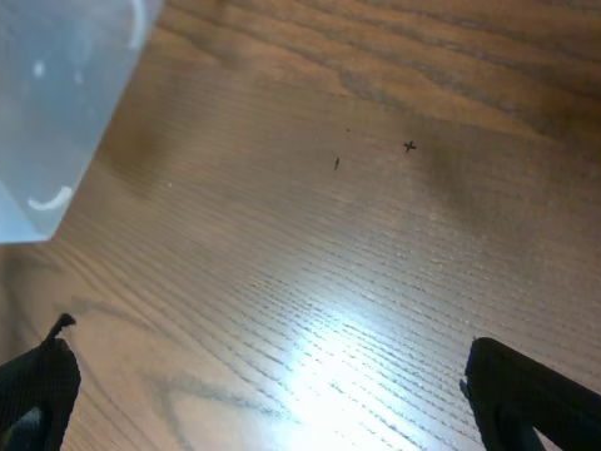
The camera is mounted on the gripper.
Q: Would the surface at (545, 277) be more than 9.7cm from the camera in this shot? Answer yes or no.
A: Yes.
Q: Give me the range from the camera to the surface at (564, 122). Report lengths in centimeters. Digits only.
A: 18.2
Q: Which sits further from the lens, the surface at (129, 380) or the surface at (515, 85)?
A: surface at (129, 380)
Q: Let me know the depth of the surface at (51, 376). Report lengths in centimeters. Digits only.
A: 8.2
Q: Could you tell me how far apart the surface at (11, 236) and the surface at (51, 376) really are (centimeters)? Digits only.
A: 25.9
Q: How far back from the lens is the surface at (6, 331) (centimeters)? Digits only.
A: 34.3
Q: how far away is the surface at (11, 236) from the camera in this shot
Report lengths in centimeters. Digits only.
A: 28.3
